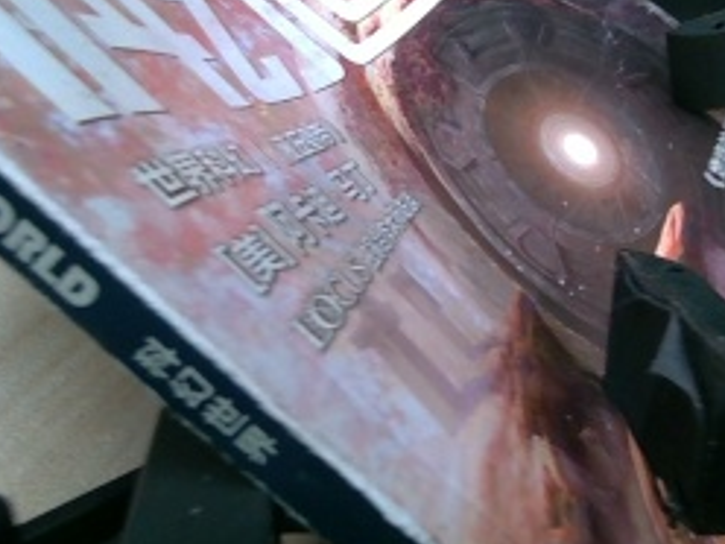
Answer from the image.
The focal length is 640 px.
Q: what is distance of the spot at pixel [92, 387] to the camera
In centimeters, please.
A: 10.4cm
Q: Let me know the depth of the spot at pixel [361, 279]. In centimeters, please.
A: 7.9cm
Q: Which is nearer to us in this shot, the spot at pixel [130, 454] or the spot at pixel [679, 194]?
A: the spot at pixel [130, 454]
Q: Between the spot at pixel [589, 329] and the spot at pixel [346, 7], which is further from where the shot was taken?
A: the spot at pixel [346, 7]
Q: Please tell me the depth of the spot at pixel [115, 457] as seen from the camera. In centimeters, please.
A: 10.0cm
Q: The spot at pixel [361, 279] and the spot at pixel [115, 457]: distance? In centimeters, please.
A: 5.0cm
